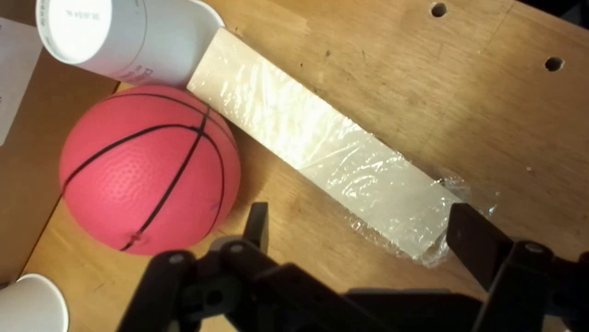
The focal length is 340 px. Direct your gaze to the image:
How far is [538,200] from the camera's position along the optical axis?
22.5 cm

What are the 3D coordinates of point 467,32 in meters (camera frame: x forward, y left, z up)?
(0.231, -0.117, 0.092)

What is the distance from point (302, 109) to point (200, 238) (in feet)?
0.39

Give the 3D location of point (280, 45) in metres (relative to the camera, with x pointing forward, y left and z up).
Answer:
(0.273, 0.012, 0.099)

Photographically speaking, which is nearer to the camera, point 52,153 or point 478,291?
point 478,291

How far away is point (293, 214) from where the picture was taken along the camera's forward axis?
0.28m

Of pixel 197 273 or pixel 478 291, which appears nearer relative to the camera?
pixel 197 273

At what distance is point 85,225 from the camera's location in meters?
0.22

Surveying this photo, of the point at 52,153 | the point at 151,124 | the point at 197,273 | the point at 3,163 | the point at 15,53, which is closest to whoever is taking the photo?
the point at 197,273

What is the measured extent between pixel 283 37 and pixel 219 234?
0.589 ft

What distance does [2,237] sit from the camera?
13.09 inches

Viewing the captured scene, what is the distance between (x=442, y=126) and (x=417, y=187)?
0.05m

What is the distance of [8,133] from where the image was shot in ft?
0.87

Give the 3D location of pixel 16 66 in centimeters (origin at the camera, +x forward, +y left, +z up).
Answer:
(23.8, 19.6, 7.1)

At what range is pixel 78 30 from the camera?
204 mm

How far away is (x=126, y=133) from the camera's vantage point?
0.20 m

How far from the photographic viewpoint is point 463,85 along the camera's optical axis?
9.21 inches

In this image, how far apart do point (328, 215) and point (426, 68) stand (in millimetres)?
132

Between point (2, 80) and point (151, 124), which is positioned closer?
point (151, 124)

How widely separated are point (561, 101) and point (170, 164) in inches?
9.90

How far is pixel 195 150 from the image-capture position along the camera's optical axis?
8.66 inches

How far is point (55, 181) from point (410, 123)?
1.126 ft

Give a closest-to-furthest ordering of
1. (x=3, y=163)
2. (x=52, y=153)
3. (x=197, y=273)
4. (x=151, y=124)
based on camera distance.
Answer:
(x=197, y=273) < (x=151, y=124) < (x=3, y=163) < (x=52, y=153)
